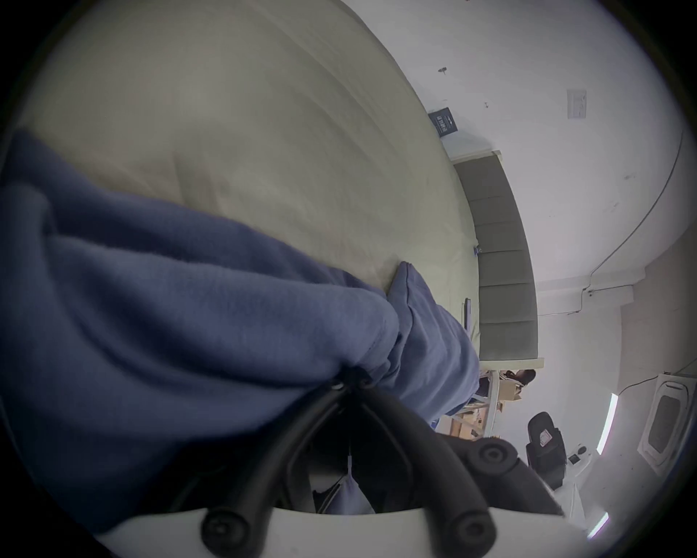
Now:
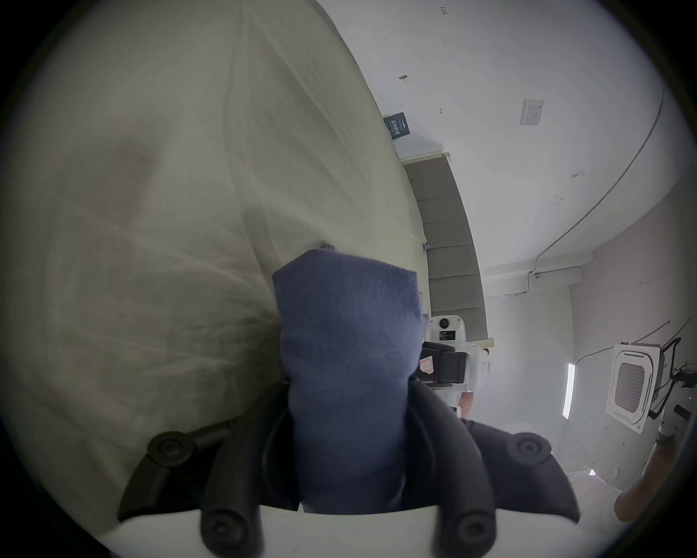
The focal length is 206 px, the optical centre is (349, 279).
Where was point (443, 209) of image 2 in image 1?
[496, 210]
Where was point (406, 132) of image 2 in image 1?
[454, 129]
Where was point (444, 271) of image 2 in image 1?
[496, 279]
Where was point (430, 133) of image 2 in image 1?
[478, 130]
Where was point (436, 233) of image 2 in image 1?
[488, 236]
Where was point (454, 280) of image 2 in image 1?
[506, 289]
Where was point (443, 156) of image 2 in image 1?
[494, 154]
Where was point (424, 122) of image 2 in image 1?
[471, 118]
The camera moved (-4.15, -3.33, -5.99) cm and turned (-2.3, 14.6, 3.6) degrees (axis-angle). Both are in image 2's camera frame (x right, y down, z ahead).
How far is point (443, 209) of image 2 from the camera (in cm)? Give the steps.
Same point in image 1: (496, 210)
Lens distortion: too large to triangulate
Depth ≈ 103.9 cm
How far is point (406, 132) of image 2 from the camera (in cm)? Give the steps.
Same point in image 1: (454, 129)
Lens distortion: too large to triangulate
Depth ≈ 102.5 cm
